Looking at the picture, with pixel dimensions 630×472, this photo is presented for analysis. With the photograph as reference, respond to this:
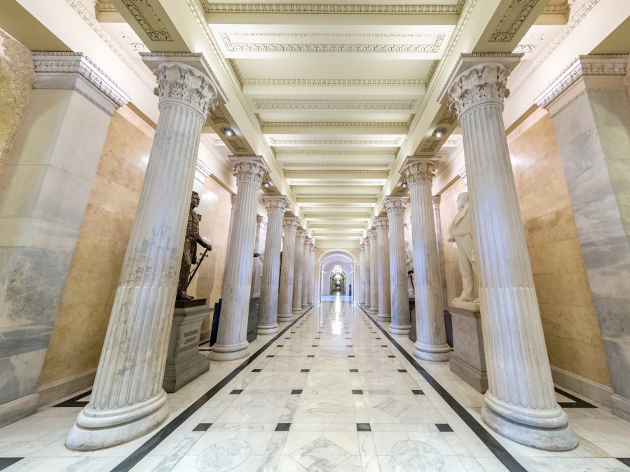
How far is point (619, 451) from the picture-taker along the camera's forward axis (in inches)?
74.1

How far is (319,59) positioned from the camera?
4.20 meters

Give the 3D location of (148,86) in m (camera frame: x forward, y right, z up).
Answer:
(4.55, -2.89, 2.66)

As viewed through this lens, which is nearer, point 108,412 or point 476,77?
point 108,412

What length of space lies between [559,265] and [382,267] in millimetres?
6598

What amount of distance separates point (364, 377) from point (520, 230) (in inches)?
120

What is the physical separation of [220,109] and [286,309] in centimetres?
744

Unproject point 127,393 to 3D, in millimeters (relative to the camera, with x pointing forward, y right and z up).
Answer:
(2497, -1781, -1530)

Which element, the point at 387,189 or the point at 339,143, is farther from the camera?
the point at 387,189

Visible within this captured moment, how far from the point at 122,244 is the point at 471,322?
5750mm

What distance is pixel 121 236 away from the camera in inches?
168

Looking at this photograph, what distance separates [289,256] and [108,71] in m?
7.34

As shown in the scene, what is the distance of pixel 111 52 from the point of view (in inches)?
155

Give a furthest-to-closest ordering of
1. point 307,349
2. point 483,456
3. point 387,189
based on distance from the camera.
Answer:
point 387,189, point 307,349, point 483,456

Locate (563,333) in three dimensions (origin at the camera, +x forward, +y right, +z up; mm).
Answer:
(3282, 3703, -1446)

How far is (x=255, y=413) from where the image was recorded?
2.80 metres

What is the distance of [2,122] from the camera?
3.29m

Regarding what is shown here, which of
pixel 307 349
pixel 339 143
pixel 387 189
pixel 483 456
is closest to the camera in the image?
pixel 483 456

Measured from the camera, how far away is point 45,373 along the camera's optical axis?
3.29m

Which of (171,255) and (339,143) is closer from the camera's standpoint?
(171,255)

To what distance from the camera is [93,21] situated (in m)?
3.63

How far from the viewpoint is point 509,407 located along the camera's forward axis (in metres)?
2.20

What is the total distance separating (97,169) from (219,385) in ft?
12.1
